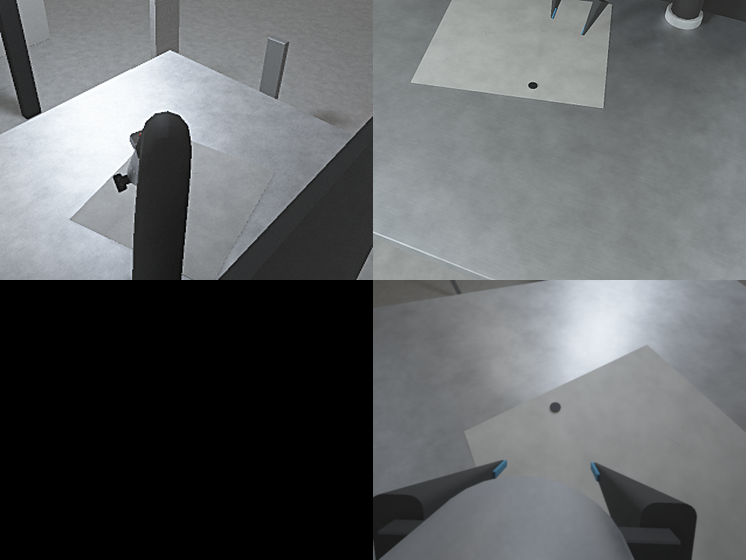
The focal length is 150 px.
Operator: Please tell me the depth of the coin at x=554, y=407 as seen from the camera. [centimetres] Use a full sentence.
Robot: The estimated depth of the coin at x=554, y=407 from the camera is 25.2 centimetres.
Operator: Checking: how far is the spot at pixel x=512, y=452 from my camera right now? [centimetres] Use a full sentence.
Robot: The spot at pixel x=512, y=452 has a depth from the camera of 22.4 centimetres.
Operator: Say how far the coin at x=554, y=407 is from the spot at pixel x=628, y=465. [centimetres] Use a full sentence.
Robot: distance from the coin at x=554, y=407 to the spot at pixel x=628, y=465 is roughly 14.5 centimetres
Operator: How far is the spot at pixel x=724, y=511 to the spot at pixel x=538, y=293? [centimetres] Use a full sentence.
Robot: The direct distance between the spot at pixel x=724, y=511 and the spot at pixel x=538, y=293 works out to 56.7 centimetres.
